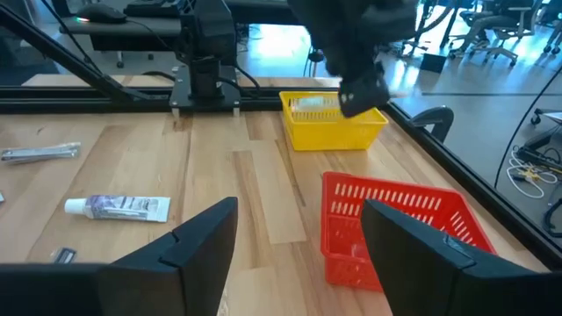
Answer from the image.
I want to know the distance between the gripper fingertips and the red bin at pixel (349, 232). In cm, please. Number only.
23
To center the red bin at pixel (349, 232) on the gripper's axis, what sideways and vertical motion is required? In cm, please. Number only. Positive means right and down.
[7, 13]
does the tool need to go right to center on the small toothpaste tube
No.
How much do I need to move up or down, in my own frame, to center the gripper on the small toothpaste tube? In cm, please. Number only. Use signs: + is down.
10
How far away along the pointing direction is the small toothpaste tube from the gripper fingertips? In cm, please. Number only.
17
